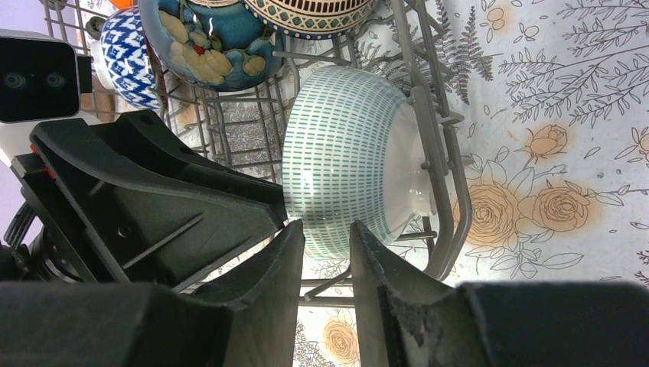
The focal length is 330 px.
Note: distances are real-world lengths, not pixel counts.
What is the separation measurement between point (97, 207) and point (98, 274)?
3.3cm

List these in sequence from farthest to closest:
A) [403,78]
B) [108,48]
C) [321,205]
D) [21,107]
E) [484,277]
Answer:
[108,48], [403,78], [484,277], [21,107], [321,205]

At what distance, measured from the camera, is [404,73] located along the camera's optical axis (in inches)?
9.43

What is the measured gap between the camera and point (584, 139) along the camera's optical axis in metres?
0.180

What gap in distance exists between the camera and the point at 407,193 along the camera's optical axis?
6.16 inches

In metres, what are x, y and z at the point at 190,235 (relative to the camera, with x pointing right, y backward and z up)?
(-0.064, -0.153, -0.022)

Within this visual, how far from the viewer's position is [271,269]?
8.9cm

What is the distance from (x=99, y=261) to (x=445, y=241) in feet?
0.547

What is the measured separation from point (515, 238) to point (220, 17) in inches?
9.38

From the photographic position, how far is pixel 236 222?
14.3cm

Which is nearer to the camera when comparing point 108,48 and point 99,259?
point 99,259

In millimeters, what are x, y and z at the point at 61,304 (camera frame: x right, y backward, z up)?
(-27, -33, -12)

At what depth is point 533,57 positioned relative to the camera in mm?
192

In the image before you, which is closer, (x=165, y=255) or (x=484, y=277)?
(x=165, y=255)

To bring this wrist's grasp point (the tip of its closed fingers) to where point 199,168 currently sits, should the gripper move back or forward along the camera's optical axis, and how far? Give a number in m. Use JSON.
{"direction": "forward", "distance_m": 0.026}

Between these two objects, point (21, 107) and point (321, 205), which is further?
point (21, 107)

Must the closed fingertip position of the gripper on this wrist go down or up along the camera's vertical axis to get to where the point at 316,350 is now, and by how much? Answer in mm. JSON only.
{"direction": "down", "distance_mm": 138}

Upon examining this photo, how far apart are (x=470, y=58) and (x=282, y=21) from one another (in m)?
0.123

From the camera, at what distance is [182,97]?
415 mm

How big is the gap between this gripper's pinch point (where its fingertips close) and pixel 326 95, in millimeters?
60

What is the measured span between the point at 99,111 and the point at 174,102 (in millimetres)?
170

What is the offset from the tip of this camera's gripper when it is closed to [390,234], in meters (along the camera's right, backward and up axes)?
(0.032, -0.012, -0.005)

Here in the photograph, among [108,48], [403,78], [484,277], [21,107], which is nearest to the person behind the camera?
[21,107]

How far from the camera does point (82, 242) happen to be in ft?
0.528

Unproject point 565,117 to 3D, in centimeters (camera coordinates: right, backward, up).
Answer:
(13.4, -18.5, 3.9)

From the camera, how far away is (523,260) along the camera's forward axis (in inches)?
8.00
